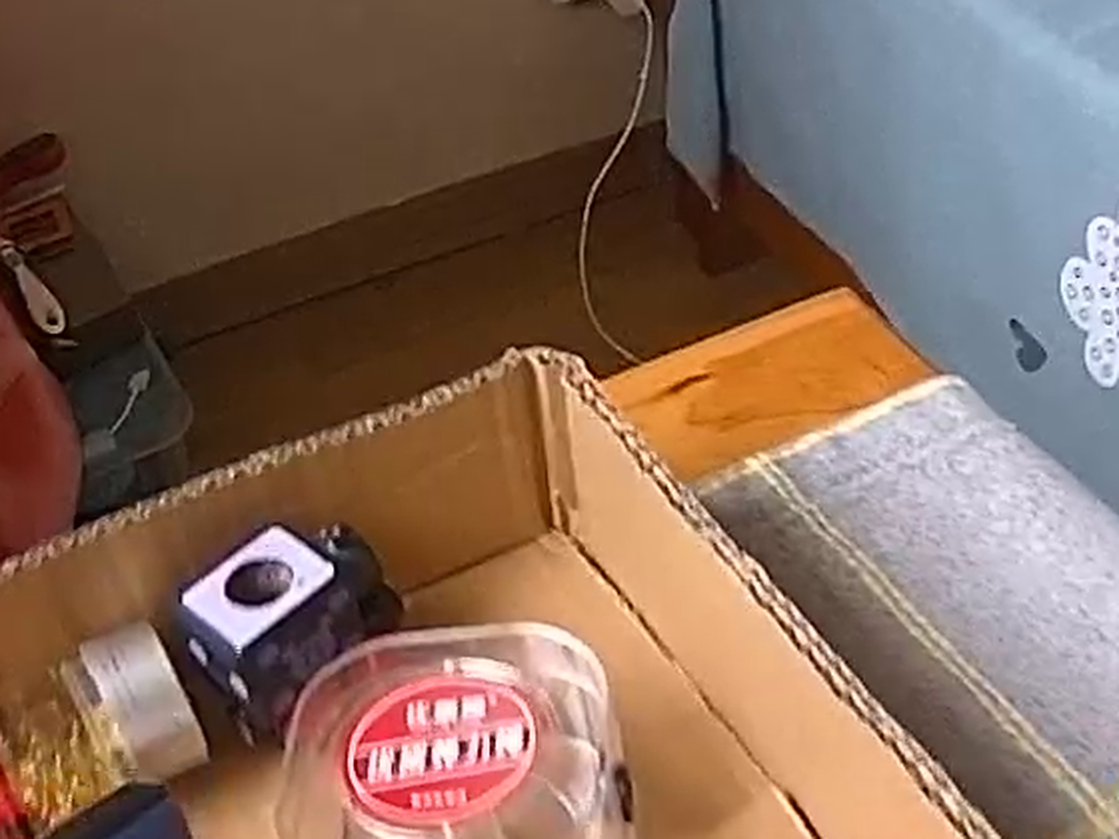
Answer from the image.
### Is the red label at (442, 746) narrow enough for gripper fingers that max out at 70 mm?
yep

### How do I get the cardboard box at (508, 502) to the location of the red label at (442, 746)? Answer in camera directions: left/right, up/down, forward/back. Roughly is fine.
left 5 mm, then down 49 mm, then back 96 mm

